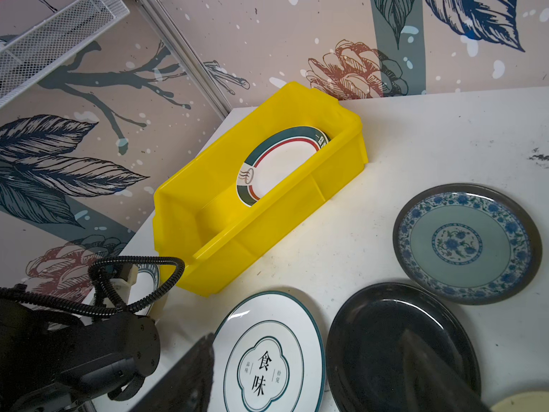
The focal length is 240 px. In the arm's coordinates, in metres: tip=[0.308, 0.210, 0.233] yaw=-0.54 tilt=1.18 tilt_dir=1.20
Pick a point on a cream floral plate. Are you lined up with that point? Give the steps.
Cream floral plate: at (539, 407)
Spot straight below the gripper: (390, 392)
Offset right in the image ≈ 0.122 m
Offset up in the image ≈ -0.012 m
Image right, in the arm's axes = (cos(yaw), sin(yaw)) = (cos(-0.54), sin(-0.54)) = (0.858, -0.514)
Image up, in the arm's axes = (-sin(yaw), cos(yaw)) = (0.514, 0.858)
Move = offset right × image right + offset up × image up = 0.122 × (0.858, -0.514) + (-0.012) × (0.514, 0.858) = (0.099, -0.073) m
Target = tip + move = (0.308, 0.210) + (0.099, -0.073) = (0.407, 0.137) m
Length of the move = √(0.099² + (-0.073)²) = 0.123 m
Lined up (within 0.02 m)? 0.123 ≥ 0.02, so no
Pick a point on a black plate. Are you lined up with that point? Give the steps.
Black plate: at (389, 307)
Spot straight below the gripper: (390, 392)
Offset right in the image ≈ 0.016 m
Offset up in the image ≈ 0.078 m
Image right, in the arm's axes = (cos(yaw), sin(yaw)) = (cos(-0.54), sin(-0.54)) = (0.858, -0.514)
Image up, in the arm's axes = (-sin(yaw), cos(yaw)) = (0.514, 0.858)
Move = offset right × image right + offset up × image up = 0.016 × (0.858, -0.514) + 0.078 × (0.514, 0.858) = (0.054, 0.059) m
Target = tip + move = (0.308, 0.210) + (0.054, 0.059) = (0.362, 0.269) m
Length of the move = √(0.054² + 0.059²) = 0.080 m
Lined up (within 0.02 m)? 0.080 ≥ 0.02, so no
